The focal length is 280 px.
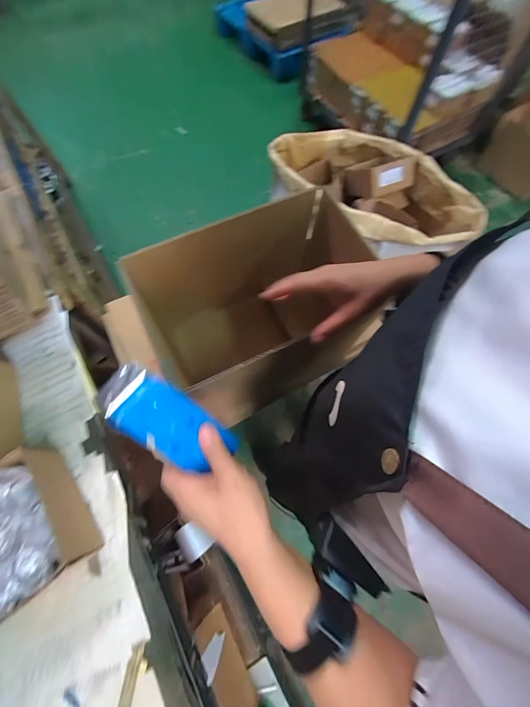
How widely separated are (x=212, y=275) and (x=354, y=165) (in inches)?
32.75

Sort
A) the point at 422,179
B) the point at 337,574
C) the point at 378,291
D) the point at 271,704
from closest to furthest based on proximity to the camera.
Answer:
the point at 337,574 → the point at 378,291 → the point at 271,704 → the point at 422,179

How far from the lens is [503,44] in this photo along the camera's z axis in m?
1.36

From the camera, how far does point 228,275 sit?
66.0 cm

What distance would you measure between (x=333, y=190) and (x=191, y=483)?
1.13 m

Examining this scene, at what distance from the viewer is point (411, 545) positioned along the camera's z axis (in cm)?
15.5

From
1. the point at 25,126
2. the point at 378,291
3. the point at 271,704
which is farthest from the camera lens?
the point at 25,126

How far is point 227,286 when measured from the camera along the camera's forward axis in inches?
27.25

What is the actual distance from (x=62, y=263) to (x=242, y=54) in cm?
204.4

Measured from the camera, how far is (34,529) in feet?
1.27

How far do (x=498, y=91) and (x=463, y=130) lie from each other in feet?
0.77

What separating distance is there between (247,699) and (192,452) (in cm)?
73.1

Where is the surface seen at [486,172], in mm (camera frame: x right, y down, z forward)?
(1291, -1052, 1652)

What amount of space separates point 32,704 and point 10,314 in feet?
1.92

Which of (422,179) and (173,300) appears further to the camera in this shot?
(422,179)

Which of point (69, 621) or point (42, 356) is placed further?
point (42, 356)

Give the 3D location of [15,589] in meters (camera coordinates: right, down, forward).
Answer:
(-0.326, 0.308, 0.371)

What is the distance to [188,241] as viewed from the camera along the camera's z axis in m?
0.53

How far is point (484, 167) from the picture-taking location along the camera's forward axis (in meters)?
1.64

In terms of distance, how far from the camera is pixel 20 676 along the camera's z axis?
0.40 meters

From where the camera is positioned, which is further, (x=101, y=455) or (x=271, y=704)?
(x=271, y=704)

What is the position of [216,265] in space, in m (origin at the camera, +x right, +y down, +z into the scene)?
(-0.105, -0.192, 0.616)

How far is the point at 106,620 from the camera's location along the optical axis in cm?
42.4
